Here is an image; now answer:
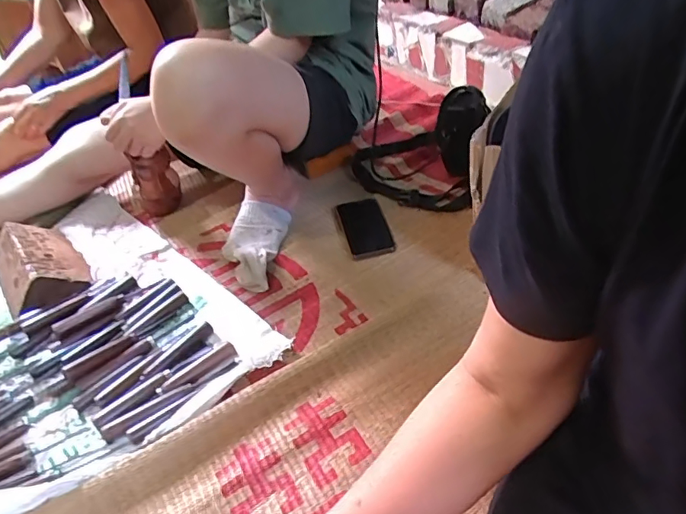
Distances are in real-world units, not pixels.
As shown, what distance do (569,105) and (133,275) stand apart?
805mm

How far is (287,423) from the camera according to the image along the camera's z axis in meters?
0.626

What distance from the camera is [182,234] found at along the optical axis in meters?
0.937

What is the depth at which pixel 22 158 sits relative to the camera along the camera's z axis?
118.3cm

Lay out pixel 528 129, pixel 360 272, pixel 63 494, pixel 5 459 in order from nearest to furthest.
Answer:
pixel 528 129 < pixel 63 494 < pixel 5 459 < pixel 360 272

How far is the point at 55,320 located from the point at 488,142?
2.217 ft

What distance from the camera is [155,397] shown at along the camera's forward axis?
664mm

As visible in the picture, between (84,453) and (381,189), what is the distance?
0.625 meters

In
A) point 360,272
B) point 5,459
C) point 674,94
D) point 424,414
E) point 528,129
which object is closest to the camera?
point 674,94

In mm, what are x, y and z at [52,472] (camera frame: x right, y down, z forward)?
(-345, 256, 603)

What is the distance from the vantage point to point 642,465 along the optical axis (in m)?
0.265

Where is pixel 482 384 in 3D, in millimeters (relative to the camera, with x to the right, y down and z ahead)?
(100, 92, 365)

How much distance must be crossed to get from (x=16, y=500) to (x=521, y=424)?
53.4cm

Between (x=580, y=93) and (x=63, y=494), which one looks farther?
(x=63, y=494)

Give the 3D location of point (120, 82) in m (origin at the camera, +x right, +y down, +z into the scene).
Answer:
(-0.503, -0.394, 1.157)

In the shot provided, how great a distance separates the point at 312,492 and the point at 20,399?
43.1cm

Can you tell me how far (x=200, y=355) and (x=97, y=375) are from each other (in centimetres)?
14.0

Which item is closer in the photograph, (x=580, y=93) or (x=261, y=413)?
(x=580, y=93)

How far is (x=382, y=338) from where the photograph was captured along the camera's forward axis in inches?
27.37

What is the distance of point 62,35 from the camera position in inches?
47.49

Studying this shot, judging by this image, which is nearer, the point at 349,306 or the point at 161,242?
the point at 349,306

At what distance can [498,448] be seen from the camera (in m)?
0.361

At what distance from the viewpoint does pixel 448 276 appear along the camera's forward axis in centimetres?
77.4
